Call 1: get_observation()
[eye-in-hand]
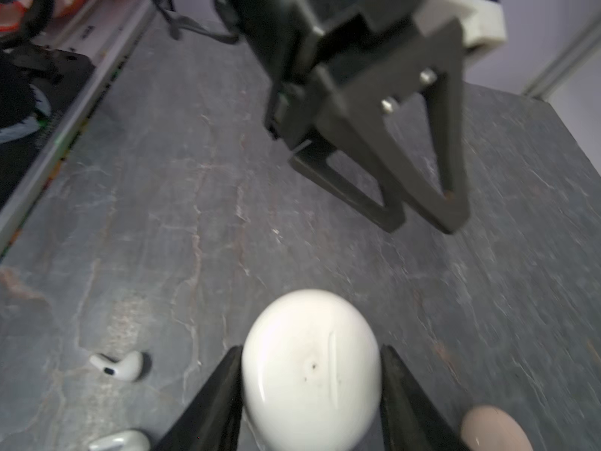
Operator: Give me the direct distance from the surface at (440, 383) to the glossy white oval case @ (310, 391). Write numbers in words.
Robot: One hundred eighty-two millimetres
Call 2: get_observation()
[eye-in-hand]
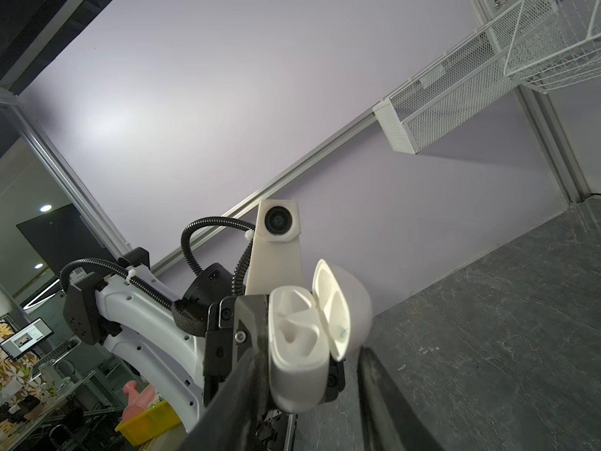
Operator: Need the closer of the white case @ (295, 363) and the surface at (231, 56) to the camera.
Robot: The white case @ (295, 363)
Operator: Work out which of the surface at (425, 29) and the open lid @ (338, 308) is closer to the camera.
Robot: The open lid @ (338, 308)
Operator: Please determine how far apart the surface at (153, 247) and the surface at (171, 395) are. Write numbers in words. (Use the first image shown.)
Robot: One hundred two millimetres
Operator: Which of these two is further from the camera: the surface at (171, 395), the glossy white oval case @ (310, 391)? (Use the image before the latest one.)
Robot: The surface at (171, 395)
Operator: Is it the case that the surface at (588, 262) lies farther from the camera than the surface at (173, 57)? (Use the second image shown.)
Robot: Nope
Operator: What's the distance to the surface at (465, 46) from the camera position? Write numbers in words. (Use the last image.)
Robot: Five hundred two millimetres
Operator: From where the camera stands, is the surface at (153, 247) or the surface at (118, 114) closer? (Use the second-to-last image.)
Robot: The surface at (153, 247)
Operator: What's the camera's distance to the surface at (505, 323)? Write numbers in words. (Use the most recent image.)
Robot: Three hundred ninety-four millimetres
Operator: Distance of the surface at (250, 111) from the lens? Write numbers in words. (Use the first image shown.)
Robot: Three hundred five millimetres
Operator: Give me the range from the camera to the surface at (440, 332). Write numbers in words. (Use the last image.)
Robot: Four hundred fifty-six millimetres
